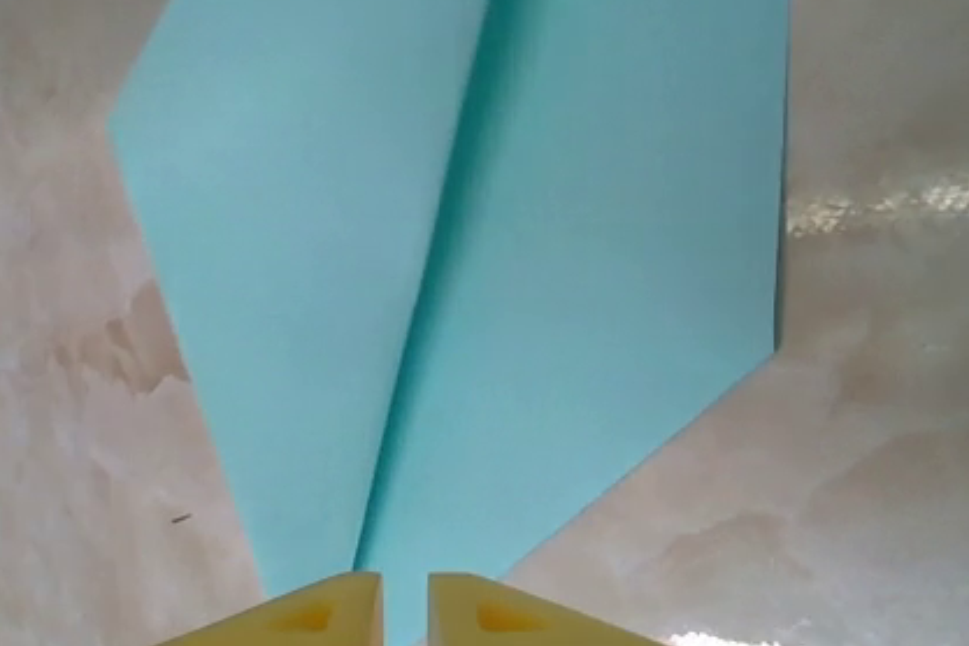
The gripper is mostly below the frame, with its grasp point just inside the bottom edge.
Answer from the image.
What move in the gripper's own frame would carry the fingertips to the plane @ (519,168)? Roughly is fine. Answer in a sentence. Go 18 millimetres right, 24 millimetres up and 68 millimetres forward.
